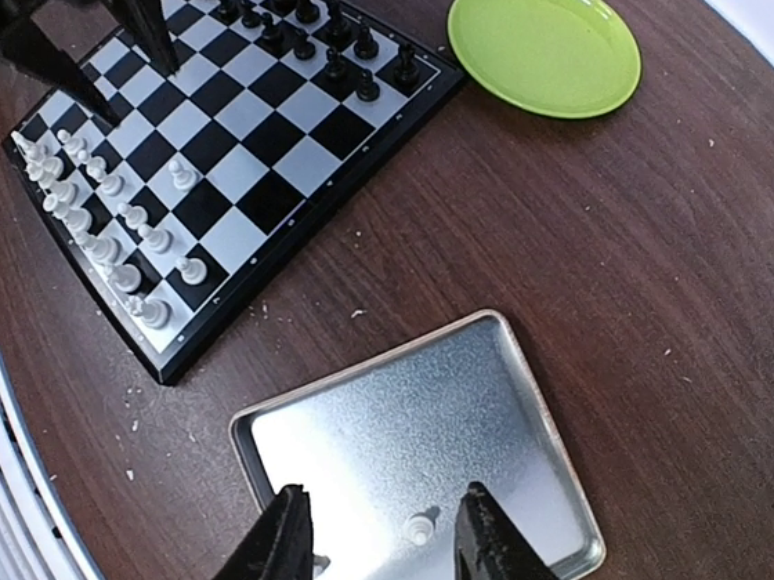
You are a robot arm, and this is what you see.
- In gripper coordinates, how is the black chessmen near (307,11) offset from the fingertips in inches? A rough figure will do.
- left 2 in, then up 5 in, then forward 12 in
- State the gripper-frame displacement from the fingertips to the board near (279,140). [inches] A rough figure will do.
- left 2 in, then up 1 in, then forward 9 in
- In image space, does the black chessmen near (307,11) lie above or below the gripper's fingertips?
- above
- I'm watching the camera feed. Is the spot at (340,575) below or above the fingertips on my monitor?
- below
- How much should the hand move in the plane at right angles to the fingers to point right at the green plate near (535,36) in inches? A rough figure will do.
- right 5 in, then up 4 in
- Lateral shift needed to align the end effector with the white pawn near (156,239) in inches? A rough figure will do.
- left 5 in
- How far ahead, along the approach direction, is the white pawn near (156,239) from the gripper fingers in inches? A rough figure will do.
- 7 in
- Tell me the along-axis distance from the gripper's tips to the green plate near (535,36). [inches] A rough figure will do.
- 12 in
